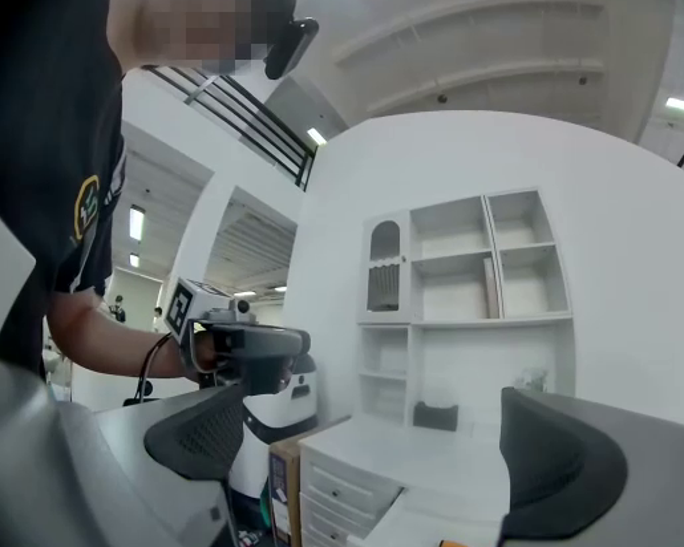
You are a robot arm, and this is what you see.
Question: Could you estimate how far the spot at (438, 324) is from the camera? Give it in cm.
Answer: 83.9 cm

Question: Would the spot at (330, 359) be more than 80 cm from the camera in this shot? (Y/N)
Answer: Y

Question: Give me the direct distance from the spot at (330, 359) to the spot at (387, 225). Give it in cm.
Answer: 98.3 cm

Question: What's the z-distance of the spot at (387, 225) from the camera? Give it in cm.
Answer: 115.5 cm

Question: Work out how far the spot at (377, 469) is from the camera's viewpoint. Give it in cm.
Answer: 45.1 cm

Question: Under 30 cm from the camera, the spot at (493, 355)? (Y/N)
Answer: N

